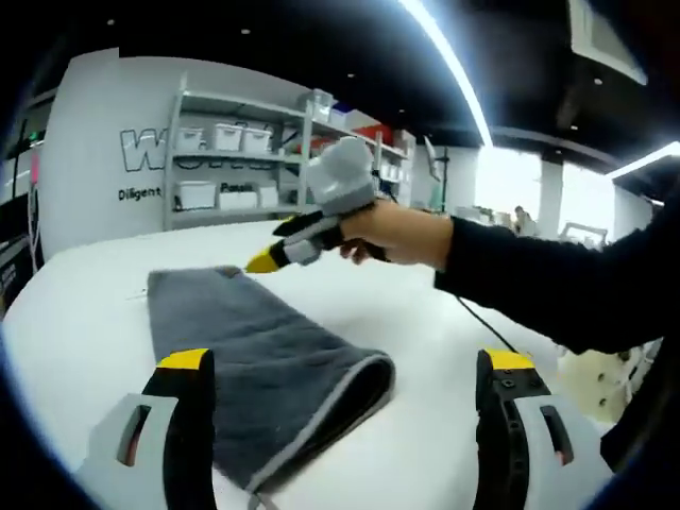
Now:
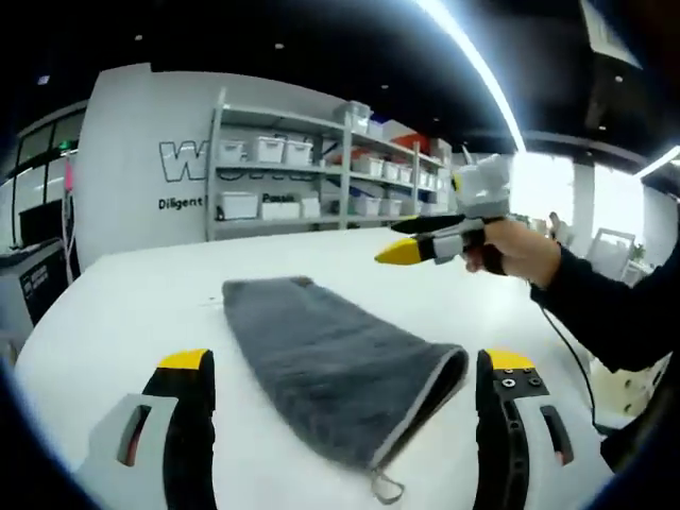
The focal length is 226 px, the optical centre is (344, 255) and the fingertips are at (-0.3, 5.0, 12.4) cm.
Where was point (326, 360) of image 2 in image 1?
[227, 359]
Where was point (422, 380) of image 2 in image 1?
[323, 393]
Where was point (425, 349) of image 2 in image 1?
[337, 353]
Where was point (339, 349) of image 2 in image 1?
[242, 347]
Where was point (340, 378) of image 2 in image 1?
[235, 381]
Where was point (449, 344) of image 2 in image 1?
[369, 350]
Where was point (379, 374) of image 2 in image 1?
[277, 380]
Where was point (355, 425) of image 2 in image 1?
[235, 439]
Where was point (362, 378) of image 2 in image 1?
[258, 383]
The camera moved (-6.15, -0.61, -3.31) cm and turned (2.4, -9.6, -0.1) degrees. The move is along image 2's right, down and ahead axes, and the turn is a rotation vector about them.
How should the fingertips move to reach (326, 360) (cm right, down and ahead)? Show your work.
Match in image 1: (227, 359)
Lens distortion: too large to triangulate
Depth ≈ 22.0 cm
Right of the camera ≈ -1.8 cm
Down from the camera ≈ 11.1 cm
Offset = (right, down, depth) − fingertips = (-1.8, 11.1, 22.0) − (-0.3, 5.0, 12.4) = (-1.5, 6.1, 9.6) cm
If I closed now, would that point be between the fingertips? no
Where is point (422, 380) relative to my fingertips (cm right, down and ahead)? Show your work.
Match in image 1: (323, 393)
Lens distortion: too large to triangulate
Depth ≈ 17.1 cm
Right of the camera ≈ 7.0 cm
Down from the camera ≈ 11.2 cm
Offset = (right, down, depth) − fingertips = (7.0, 11.2, 17.1) − (-0.3, 5.0, 12.4) = (7.3, 6.2, 4.7) cm
If I closed now, would that point be between the fingertips? no
